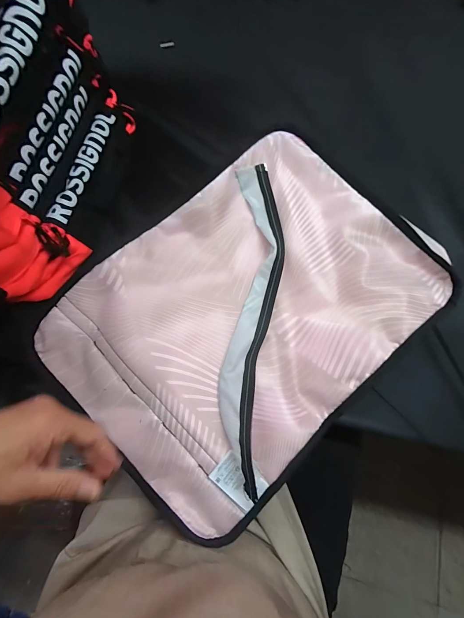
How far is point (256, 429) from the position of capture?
0.34 meters

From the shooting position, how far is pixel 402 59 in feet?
2.06

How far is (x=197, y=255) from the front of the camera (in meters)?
0.39

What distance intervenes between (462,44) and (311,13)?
35.0 cm

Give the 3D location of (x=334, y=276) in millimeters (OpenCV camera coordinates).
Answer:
(150, -45, 390)

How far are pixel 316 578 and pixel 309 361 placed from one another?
0.30 meters

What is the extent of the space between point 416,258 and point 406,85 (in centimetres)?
48.5

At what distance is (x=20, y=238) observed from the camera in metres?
0.41

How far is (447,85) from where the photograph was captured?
23.25 inches

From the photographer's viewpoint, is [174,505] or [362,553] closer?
[174,505]

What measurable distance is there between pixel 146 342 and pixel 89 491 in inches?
6.49

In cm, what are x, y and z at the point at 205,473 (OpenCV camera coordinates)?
(-3.1, 20.2, 32.0)

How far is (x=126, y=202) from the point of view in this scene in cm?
55.2

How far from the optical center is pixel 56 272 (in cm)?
46.4

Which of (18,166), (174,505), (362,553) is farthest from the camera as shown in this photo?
(362,553)

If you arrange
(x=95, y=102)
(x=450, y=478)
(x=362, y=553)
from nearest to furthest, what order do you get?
(x=95, y=102) < (x=362, y=553) < (x=450, y=478)

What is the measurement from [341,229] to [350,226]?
14 millimetres

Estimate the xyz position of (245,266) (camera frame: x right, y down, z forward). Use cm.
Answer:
(2.1, -6.0, 40.1)

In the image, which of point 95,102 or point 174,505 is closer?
point 174,505

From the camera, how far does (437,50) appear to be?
63.1 cm

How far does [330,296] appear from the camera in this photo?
0.39 m

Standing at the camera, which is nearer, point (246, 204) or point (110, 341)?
point (110, 341)

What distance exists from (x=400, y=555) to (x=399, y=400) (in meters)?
0.97
